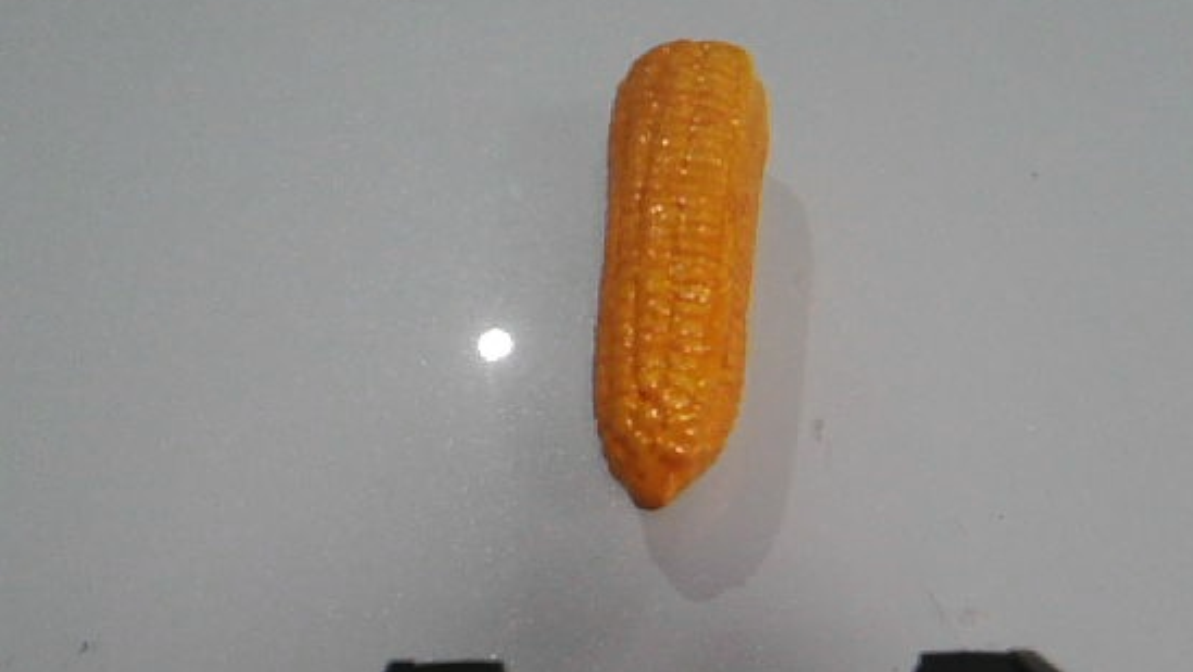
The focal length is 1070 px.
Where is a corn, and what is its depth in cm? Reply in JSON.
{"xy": [689, 118], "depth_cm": 28.2}
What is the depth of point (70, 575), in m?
0.29
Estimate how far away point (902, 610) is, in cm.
27.0
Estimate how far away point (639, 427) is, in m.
0.26
